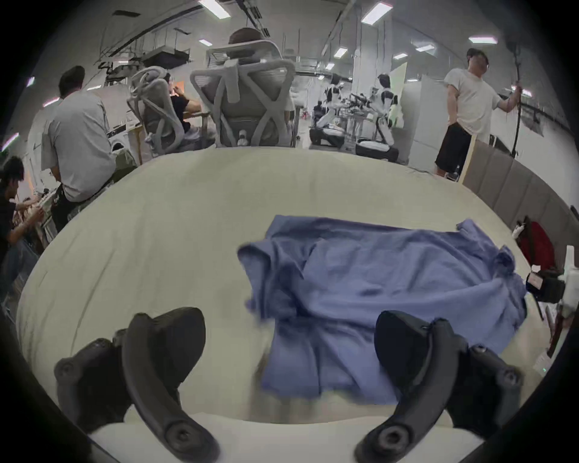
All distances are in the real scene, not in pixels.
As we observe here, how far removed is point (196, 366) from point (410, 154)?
3.33 meters

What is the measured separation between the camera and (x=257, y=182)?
0.44 metres

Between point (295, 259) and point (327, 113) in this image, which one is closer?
point (295, 259)

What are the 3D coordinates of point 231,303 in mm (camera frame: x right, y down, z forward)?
(-68, 82, 179)

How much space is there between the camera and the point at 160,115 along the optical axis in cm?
80.0

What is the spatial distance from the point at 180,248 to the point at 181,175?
37.3 cm

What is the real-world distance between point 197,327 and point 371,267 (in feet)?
0.70

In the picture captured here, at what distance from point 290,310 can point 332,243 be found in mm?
117

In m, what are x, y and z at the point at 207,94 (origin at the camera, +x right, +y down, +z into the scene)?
(-0.426, -0.708, 0.625)

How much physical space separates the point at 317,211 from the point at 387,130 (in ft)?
9.29

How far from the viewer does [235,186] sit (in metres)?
0.41

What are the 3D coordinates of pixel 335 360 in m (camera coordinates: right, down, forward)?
(0.042, 0.121, 0.129)

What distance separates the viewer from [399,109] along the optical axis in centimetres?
223.6

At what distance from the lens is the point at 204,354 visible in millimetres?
130

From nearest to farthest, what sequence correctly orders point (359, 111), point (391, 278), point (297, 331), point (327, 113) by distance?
point (297, 331), point (391, 278), point (359, 111), point (327, 113)

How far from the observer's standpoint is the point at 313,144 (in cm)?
309.9

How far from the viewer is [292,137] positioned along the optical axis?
1.16 m

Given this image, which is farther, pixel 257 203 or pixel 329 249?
pixel 257 203

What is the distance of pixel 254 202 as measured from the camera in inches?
13.86

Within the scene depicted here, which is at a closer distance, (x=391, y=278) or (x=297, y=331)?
(x=297, y=331)

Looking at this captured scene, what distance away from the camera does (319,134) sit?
2970mm

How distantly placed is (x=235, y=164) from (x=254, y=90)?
1.336ft

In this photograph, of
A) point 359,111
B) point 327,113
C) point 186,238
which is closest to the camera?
point 186,238
